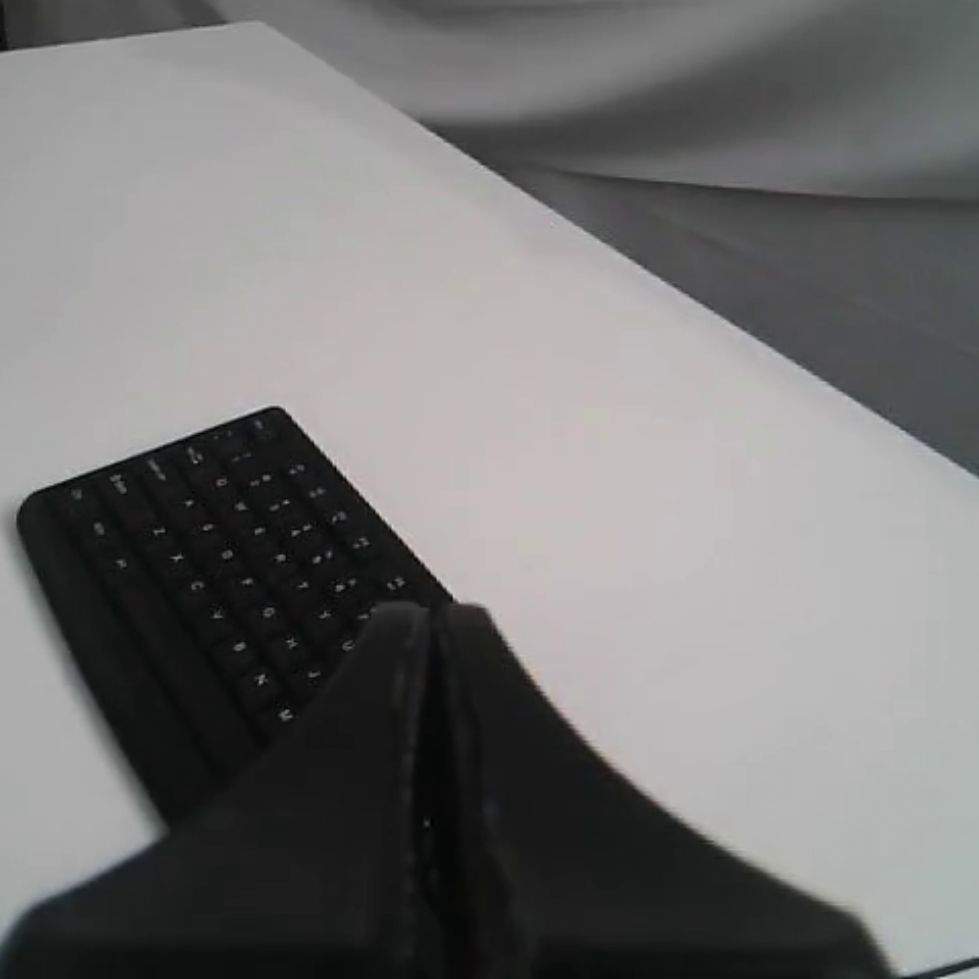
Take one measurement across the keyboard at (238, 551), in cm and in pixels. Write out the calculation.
True size ≈ 15.2 cm
Edge pixels: (82, 676), (338, 471)
Apparent size = √((338 - 82)² + (676 - 471)²) = 328 px
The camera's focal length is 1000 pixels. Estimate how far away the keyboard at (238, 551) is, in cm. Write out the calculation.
Depth = focal length × true size / apparent size = 1000 × 15.2 / 328 = 46.3 cm
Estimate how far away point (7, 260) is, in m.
0.639
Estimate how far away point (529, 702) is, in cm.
9.0
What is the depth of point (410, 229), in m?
0.735
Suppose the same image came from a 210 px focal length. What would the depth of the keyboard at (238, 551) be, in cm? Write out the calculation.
Depth = focal length × true size / apparent size = 210 × 15.2 / 328 = 9.7 cm
